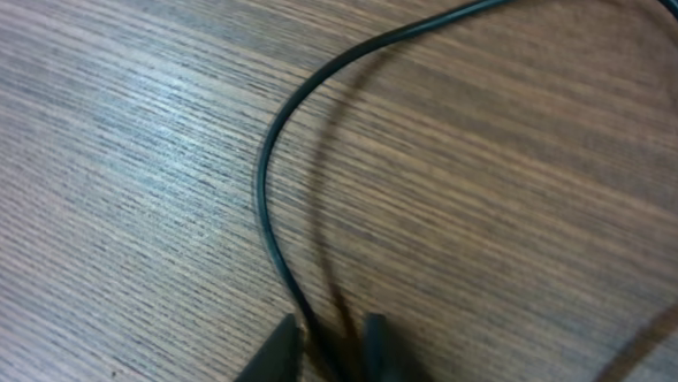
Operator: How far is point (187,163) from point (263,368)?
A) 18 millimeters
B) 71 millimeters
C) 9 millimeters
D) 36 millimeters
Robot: B
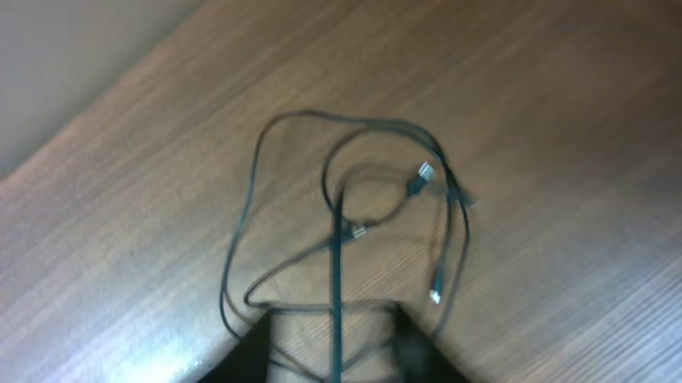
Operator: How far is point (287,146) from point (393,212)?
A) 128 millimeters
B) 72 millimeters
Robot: A
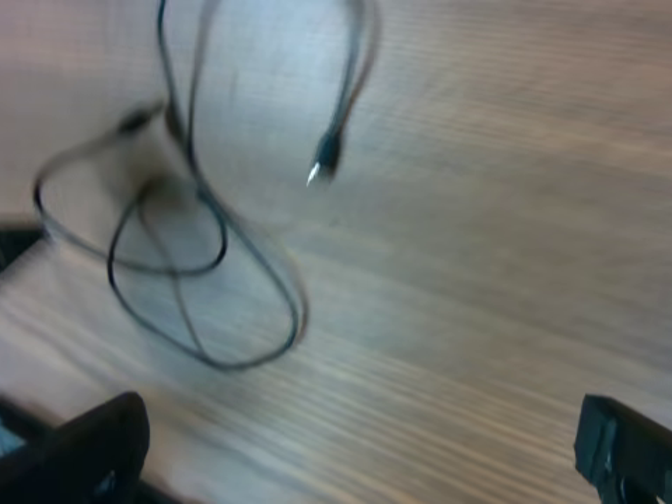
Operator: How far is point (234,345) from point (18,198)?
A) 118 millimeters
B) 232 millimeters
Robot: B
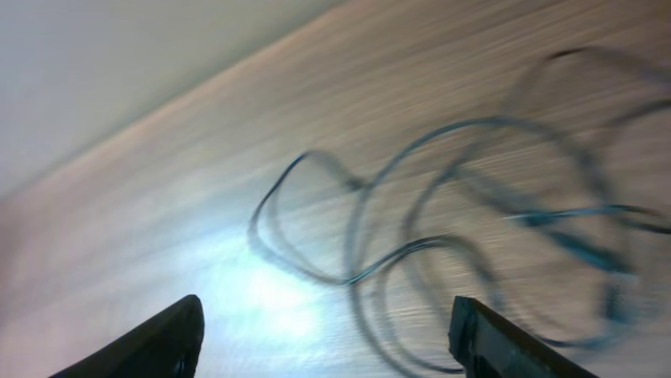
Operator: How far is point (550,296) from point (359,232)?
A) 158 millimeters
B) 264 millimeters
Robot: A
